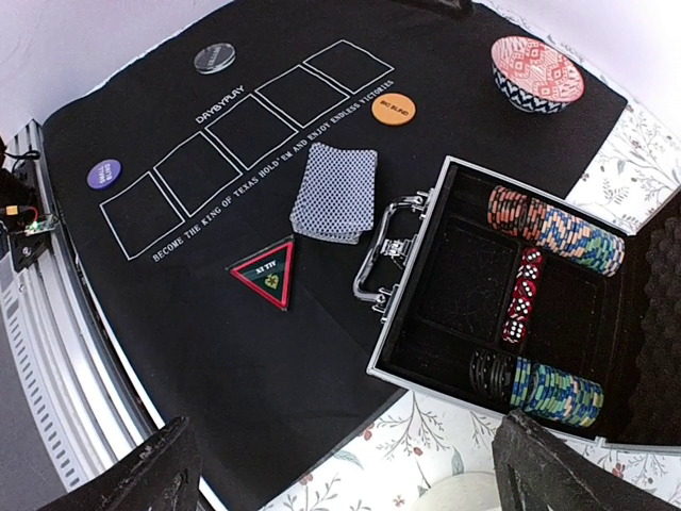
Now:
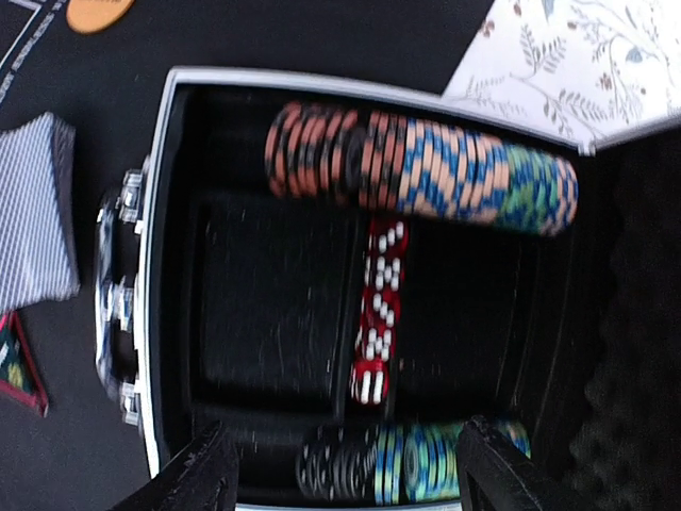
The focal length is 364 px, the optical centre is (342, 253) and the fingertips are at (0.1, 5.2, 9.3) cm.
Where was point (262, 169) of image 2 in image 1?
[484, 208]
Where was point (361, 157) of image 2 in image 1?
[527, 211]
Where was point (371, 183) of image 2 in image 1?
[531, 222]
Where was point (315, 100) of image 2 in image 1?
[509, 187]
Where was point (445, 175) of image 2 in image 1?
[561, 225]
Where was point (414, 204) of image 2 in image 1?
[547, 238]
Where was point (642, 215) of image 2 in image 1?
[664, 265]
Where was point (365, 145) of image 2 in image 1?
[530, 206]
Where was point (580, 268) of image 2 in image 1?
[627, 288]
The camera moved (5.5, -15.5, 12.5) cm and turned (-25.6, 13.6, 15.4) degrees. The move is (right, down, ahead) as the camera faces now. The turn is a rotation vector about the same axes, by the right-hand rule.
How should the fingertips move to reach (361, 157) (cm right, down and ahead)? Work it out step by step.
Match in image 1: (527, 211)
Lens distortion: too large to triangulate
Depth by eye: about 13.2 cm
Right of the camera = (x - centre x) * depth / focal length = (361 - 342) * 13.2 / 364 = 0.7 cm
Down from the camera = (y - centre y) * depth / focal length = (157 - 253) * 13.2 / 364 = -3.5 cm
From the fingertips = (right, down, depth) - fingertips = (0.7, -3.5, 13.2) - (0.1, 5.2, 9.3) = (0.6, -8.7, 3.9) cm
Would the fingertips close on that exact spot? no
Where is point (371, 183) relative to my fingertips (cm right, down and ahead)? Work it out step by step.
Match in image 1: (531, 222)
Lens distortion: significant, but it mostly cancels in the depth
Without the rotation = (531, 222) rotated by (25.6, -13.6, -15.4) degrees = (416, 7)
Parallax in y = 7 - 183 = -176 px
Pixels from centre = 7 - 253 = -246 px
Depth = (focal length * move down - pixels from centre * move ahead) / parallax = (364 * (-15.5) - (-246) * 12.5) / (-176) = (-5642 - (-3075)) / (-176) = -2567 / (-176) = 14.6 cm
Right of the camera = (x - centre x) * depth / focal length = (371 - 342) * 14.6 / 364 = 1.2 cm
Down from the camera = (y - centre y) * depth / focal length = (183 - 253) * 14.6 / 364 = -2.8 cm
From the fingertips = (right, down, depth) - fingertips = (1.2, -2.8, 14.6) - (0.1, 5.2, 9.3) = (1.1, -8.0, 5.3) cm
Would the fingertips close on that exact spot? no
